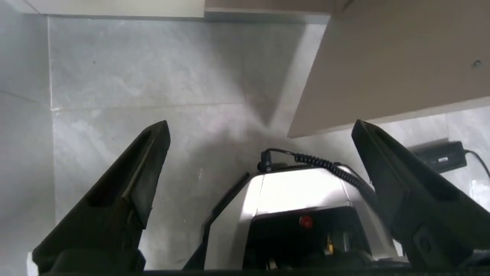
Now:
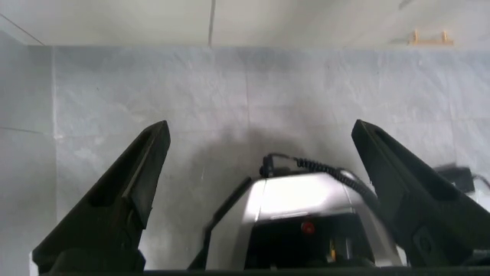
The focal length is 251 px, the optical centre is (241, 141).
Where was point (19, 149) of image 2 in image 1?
[16, 115]
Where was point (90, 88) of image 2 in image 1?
[87, 61]
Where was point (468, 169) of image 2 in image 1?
[460, 144]
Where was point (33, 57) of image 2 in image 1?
[28, 26]
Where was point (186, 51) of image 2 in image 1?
[182, 26]
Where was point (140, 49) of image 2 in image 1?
[136, 23]
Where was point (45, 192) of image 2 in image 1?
[42, 162]
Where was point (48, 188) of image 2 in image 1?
[45, 158]
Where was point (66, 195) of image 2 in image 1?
[63, 167]
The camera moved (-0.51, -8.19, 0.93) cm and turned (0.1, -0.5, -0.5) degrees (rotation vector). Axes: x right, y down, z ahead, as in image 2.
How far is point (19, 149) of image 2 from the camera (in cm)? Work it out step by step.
Same point in image 1: (16, 115)
Lens distortion: small
Without the rotation = (16, 115) rotated by (-0.1, 0.5, 0.5) degrees = (20, 114)
Shift in y = 114 - 149 = -35 px
Pixels from centre = 114 - 141 = -27 px
Depth = (focal length * move down - pixels from centre * move ahead) / shift = (251 * (-8.19) - (-27) * 0.93) / (-35) = (-2055.69 - (-25.11)) / (-35) = -2030.58 / (-35) = 58.0 cm
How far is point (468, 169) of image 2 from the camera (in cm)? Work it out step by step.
Same point in image 1: (460, 144)
Lens distortion: too large to triangulate
Depth: about 86.5 cm
